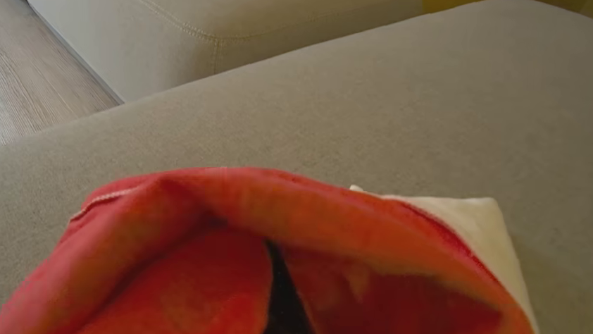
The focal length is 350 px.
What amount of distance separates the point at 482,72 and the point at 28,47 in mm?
1198

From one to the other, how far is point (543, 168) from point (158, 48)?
0.499m

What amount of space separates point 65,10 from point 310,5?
604mm

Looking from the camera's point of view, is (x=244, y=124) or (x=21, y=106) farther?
(x=21, y=106)

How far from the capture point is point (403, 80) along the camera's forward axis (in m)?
0.367

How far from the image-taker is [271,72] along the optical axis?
0.362m

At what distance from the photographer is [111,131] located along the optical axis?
270 millimetres

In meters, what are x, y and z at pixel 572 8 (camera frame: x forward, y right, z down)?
(0.825, 0.582, -0.335)

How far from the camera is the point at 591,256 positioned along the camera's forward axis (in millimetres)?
232

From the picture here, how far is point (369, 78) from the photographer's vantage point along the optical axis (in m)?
0.364

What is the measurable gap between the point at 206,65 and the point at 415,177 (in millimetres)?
339

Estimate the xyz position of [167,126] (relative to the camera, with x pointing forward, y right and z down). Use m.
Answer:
(0.279, -0.106, -0.033)

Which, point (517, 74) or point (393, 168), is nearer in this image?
point (393, 168)

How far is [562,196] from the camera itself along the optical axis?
0.268m

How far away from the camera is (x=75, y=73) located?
919mm

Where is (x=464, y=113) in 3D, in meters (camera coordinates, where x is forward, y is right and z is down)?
(0.332, 0.146, -0.046)

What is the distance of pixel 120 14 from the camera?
57.5 cm

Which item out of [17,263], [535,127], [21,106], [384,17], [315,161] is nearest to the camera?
[17,263]

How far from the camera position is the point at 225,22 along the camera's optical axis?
1.574ft

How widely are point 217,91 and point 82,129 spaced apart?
0.403ft

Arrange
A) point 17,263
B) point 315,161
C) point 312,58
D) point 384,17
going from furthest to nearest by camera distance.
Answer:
point 384,17
point 312,58
point 315,161
point 17,263

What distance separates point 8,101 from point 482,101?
3.310ft

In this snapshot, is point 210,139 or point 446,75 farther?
point 446,75
